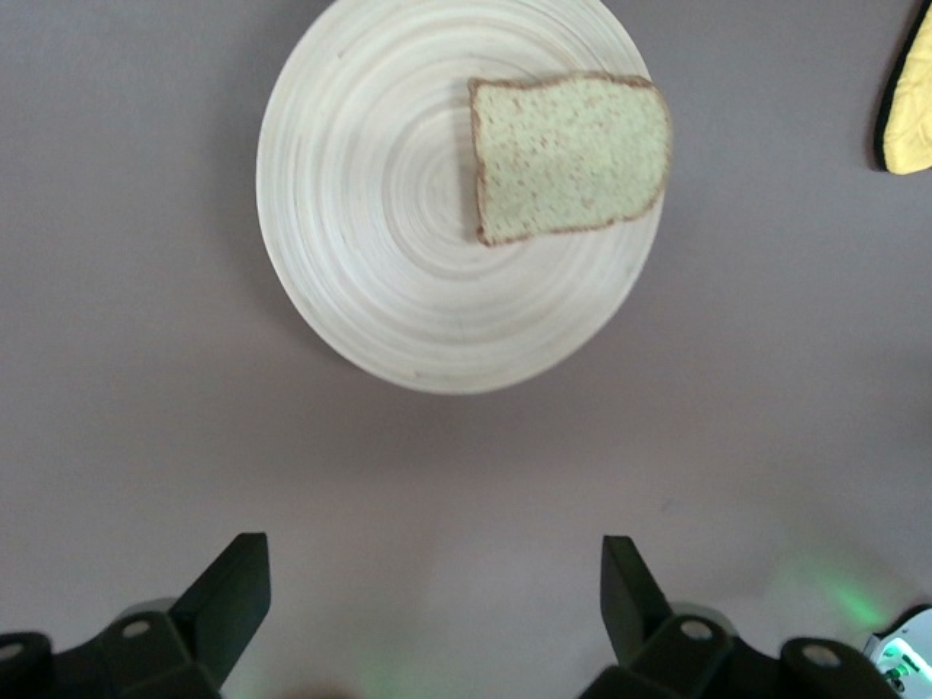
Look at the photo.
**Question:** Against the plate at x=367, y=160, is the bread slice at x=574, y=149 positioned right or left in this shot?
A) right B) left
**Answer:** A

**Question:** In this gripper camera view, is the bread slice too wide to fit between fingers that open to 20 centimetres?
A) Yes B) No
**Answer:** B

